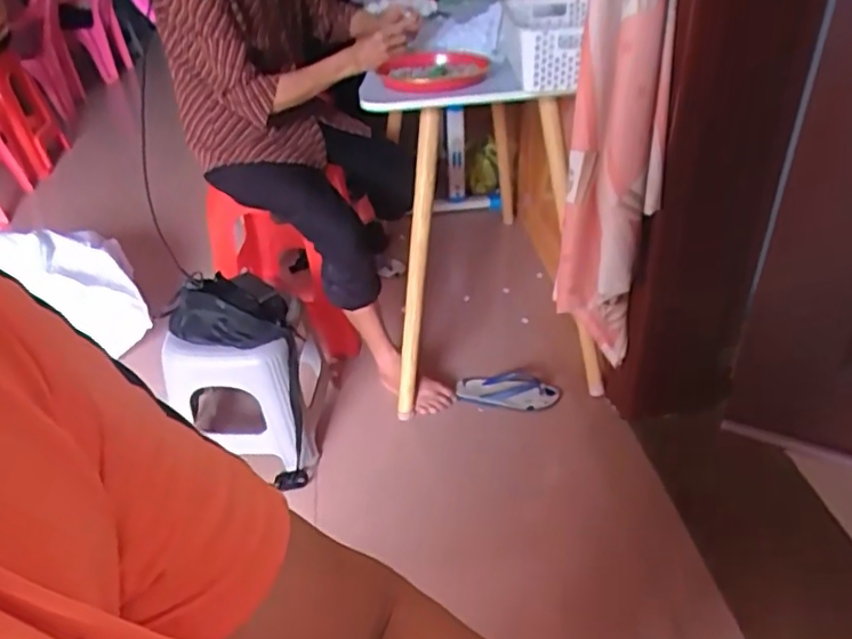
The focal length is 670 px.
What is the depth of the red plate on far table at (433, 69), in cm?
123.3
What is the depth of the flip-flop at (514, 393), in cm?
159.2
